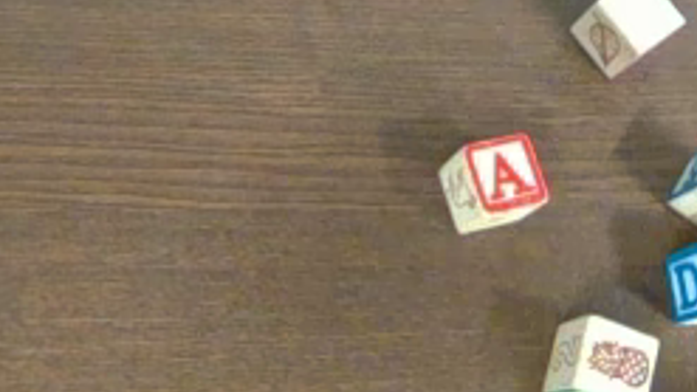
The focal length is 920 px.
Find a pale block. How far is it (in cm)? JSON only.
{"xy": [605, 356], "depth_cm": 35.4}
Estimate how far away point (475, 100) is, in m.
0.415
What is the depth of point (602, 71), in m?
0.431
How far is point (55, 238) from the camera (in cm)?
36.4
